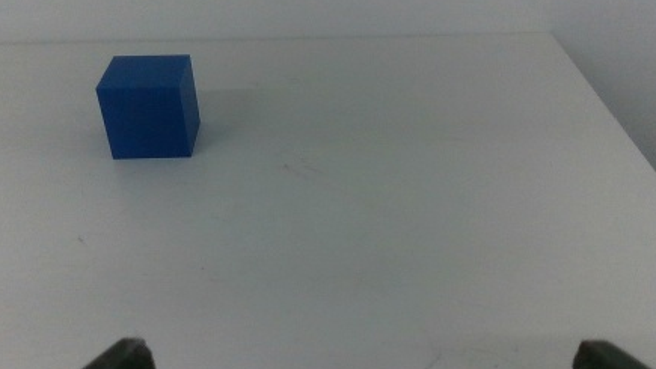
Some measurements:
### Distance from camera to the surface at (447, 89) minus distance to the blue cube @ (150, 107): what is it in centimeters?
About 11.0 centimeters.

### Report the depth value at the surface at (214, 157). [centimeters]
About 46.0 centimeters.

### How far from the camera would you say the surface at (644, 326) is in centimeters?
About 32.3 centimeters.

### Tell me how much more distant the surface at (311, 18) is than the surface at (566, 268). [centimeters]
About 26.6 centimeters.

### Measure the surface at (632, 329) to the blue cube @ (150, 107), straight line. [centimeters]
About 30.3 centimeters.

### How far does the surface at (632, 329) lie from the point of view of this shot in centimeters?
About 32.2 centimeters.

### How far from the surface at (311, 18) is the surface at (644, 326) in centimeters?
About 40.8 centimeters.

### At what distance from the camera does the surface at (284, 100) appear in centimeters?
About 53.2 centimeters.

